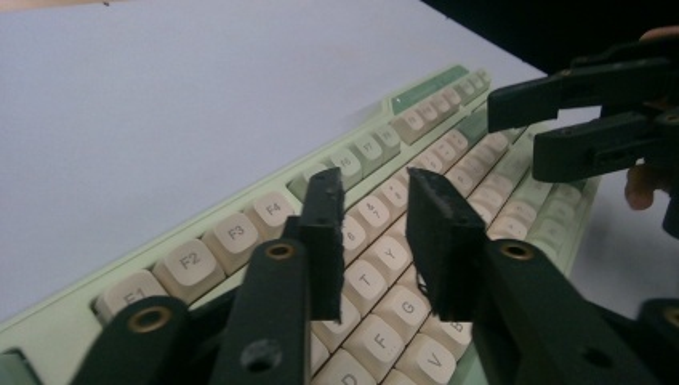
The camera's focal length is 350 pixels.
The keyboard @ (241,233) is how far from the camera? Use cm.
12.9cm
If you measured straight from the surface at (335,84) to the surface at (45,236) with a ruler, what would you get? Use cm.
21.7cm
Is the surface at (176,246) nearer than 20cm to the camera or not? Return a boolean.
True
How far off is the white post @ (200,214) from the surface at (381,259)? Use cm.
I can't see the white post here.
